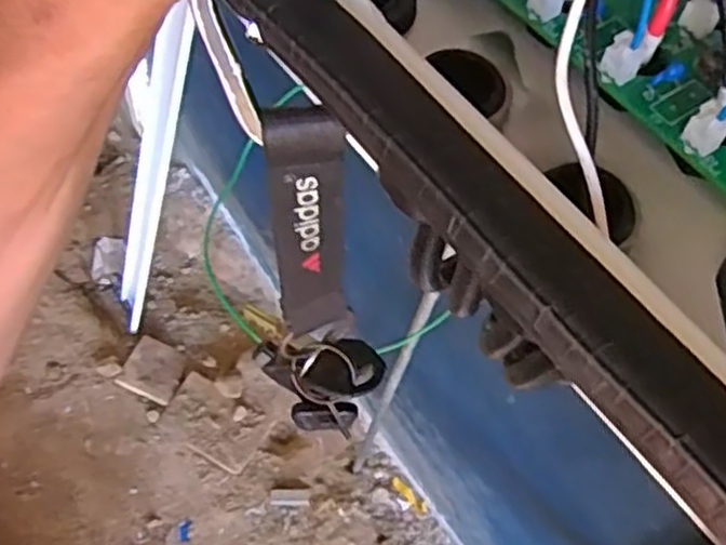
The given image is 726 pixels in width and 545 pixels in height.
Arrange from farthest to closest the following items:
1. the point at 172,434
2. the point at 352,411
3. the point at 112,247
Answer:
the point at 112,247 → the point at 172,434 → the point at 352,411

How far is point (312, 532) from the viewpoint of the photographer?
142.9 cm

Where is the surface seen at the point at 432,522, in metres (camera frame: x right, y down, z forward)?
(0.128, 0.458, 1.445)

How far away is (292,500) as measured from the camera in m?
1.460

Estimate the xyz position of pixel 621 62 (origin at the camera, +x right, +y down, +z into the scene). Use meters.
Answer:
(0.065, -0.053, 0.198)

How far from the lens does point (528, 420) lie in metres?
1.022

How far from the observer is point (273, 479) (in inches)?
58.27

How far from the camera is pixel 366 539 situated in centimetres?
142.0

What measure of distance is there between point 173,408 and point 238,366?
0.149 metres

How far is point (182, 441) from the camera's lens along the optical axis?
151.4 cm

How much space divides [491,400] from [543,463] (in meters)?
0.108

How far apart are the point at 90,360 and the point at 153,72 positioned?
66.5 cm

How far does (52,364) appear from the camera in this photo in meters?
1.560

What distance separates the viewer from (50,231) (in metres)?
0.224

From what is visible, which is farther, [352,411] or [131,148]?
[131,148]

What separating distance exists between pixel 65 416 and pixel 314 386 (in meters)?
1.339

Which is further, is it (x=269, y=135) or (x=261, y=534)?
(x=261, y=534)

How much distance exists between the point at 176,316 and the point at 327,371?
1.467m

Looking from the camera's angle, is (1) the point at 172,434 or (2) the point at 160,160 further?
(1) the point at 172,434

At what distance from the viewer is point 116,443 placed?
149.9cm

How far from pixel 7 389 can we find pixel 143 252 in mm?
373

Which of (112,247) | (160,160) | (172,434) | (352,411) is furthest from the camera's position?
(112,247)

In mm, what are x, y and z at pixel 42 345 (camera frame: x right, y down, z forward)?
(-639, 146, 1575)
